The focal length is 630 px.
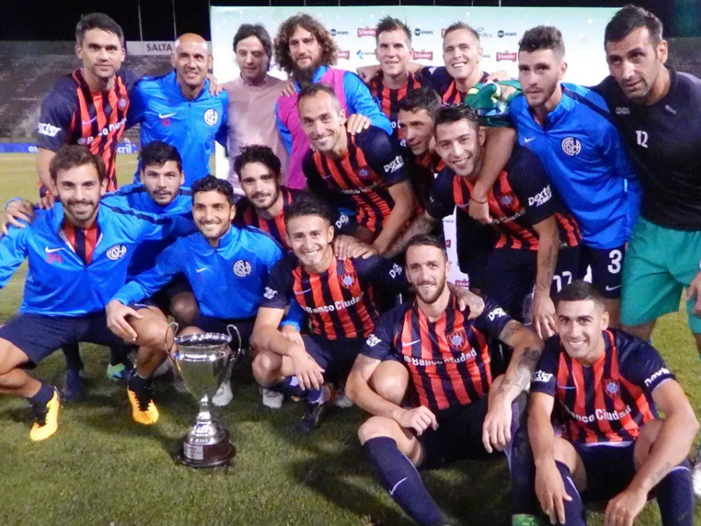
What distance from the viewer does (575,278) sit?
2999 millimetres

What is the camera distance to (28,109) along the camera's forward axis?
26656mm

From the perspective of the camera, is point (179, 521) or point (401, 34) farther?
point (401, 34)

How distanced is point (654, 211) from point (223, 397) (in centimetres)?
233

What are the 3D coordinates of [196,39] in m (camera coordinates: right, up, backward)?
(-0.93, 1.36, -3.88)

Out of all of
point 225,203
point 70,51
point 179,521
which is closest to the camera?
point 179,521

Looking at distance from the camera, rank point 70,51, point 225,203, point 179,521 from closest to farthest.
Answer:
point 179,521, point 225,203, point 70,51

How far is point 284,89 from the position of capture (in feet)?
12.8

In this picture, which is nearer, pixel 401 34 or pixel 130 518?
pixel 130 518

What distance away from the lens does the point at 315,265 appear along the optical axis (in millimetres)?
3047

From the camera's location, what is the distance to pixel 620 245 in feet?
9.38

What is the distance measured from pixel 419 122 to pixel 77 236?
1822 millimetres

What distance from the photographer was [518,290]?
3.07m

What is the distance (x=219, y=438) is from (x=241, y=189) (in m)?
1.86

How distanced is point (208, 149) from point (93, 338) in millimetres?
1457

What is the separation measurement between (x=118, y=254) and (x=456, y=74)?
215cm

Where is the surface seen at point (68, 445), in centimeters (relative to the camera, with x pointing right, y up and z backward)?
(-128, -83, -294)

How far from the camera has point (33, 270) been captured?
129 inches

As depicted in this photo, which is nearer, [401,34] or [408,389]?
[408,389]

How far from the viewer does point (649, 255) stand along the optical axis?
262cm

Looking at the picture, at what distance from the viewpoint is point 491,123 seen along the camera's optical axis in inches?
110

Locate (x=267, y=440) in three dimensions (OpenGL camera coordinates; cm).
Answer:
(-39, -83, -296)

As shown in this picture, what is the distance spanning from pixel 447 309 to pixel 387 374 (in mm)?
371
